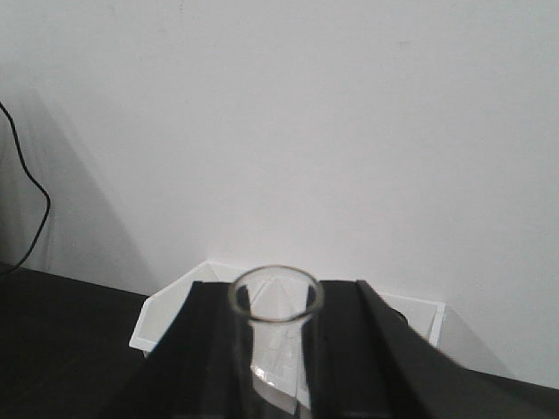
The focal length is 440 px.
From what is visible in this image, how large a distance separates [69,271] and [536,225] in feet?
3.39

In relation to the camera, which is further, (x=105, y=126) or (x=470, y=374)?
(x=105, y=126)

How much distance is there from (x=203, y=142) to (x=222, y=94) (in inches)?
4.10

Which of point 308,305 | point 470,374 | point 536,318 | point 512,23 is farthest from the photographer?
point 536,318

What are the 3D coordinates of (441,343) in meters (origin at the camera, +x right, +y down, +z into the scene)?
(0.275, 0.228, 0.765)

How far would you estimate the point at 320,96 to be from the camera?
2.411ft

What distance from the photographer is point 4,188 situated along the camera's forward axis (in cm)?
114.1

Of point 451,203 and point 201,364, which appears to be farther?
point 451,203

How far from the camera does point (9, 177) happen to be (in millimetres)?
1122

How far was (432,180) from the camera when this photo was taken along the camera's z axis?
69.7 centimetres

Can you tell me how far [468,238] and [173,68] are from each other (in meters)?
0.61

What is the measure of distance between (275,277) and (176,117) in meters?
0.81

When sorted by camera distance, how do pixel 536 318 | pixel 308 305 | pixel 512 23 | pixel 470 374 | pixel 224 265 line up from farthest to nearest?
pixel 224 265 > pixel 536 318 > pixel 512 23 > pixel 308 305 > pixel 470 374

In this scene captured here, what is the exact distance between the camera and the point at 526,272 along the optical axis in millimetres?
676

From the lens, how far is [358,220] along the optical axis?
2.519 ft

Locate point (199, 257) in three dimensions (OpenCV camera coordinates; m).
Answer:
(-0.171, 0.103, 0.944)

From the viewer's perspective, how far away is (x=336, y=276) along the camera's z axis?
0.81 meters

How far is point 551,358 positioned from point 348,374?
76.2 cm

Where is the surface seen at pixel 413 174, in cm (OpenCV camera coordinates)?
(21.5, -5.6, 70.7)

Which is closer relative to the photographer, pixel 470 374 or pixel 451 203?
pixel 470 374

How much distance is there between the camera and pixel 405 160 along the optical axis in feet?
2.31

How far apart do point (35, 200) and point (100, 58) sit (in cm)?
42.6

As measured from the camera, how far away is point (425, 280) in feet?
2.45
